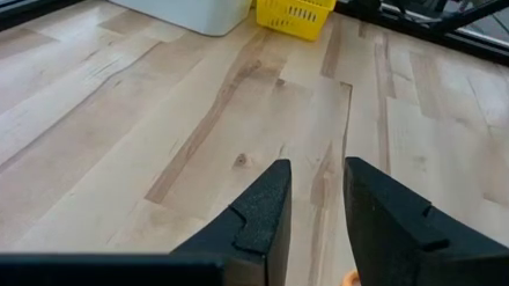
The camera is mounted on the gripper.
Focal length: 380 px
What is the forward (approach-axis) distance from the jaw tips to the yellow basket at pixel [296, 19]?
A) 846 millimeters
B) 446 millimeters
B) 446 millimeters
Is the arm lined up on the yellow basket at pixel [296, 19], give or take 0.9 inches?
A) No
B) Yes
B) Yes
